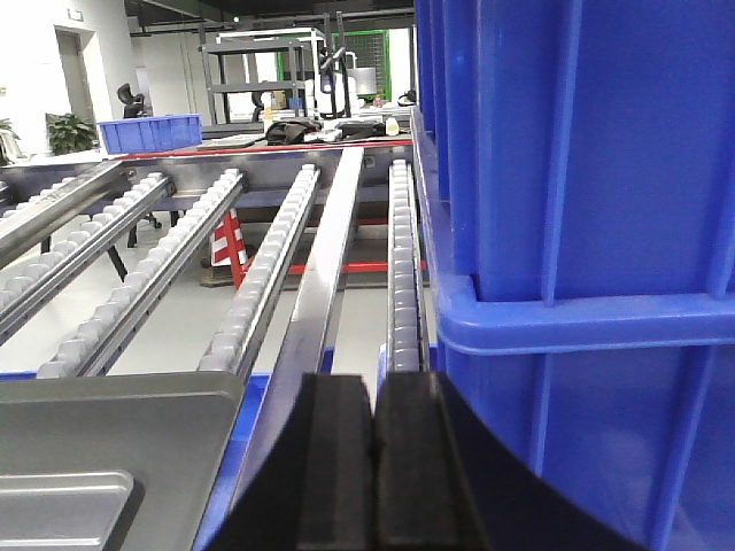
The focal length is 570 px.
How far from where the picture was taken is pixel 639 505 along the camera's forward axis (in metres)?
0.291

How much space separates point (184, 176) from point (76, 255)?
0.351 meters

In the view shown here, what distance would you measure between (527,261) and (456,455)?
0.574 feet

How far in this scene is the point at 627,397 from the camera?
26.3 centimetres

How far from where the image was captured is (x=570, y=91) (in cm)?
21.3

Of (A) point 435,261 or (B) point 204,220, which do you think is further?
(B) point 204,220

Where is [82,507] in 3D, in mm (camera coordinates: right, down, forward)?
(-186, 165, 375)

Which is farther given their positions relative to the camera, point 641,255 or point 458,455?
point 641,255

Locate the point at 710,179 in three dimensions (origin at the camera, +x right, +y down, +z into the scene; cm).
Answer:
(13.6, -3.1, 22.7)

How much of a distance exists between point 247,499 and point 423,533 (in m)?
0.023

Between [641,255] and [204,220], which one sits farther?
[204,220]

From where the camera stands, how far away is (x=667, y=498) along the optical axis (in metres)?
0.281

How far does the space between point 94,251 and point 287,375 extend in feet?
1.832

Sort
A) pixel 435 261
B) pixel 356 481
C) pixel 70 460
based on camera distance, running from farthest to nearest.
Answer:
pixel 70 460 → pixel 435 261 → pixel 356 481

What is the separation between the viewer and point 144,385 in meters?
0.453

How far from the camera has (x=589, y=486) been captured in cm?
28.7

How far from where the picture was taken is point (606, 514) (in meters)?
0.286

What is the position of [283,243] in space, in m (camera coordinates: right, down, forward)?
(-0.118, -0.018, 0.798)

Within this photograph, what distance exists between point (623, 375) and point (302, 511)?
0.734 ft

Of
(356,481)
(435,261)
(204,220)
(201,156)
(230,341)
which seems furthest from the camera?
(201,156)

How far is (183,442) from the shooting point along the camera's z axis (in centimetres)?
40.0

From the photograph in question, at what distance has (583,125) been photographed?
0.222 metres

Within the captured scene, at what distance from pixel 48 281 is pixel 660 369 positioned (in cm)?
71.6
